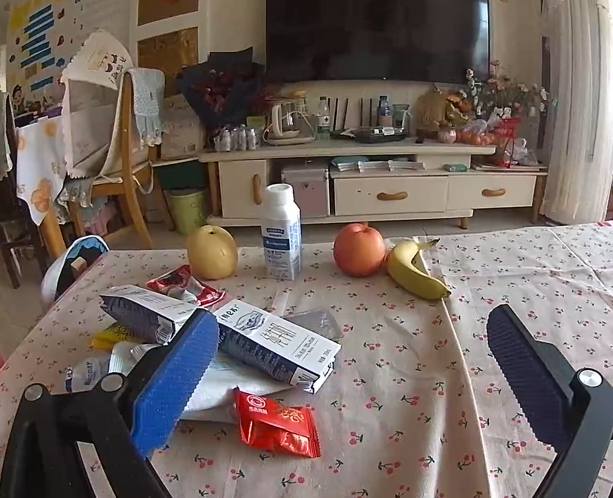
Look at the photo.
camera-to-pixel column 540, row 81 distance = 1.403 m
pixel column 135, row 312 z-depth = 0.302 m
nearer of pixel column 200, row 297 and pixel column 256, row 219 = pixel column 200, row 297
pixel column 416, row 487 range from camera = 0.197 m
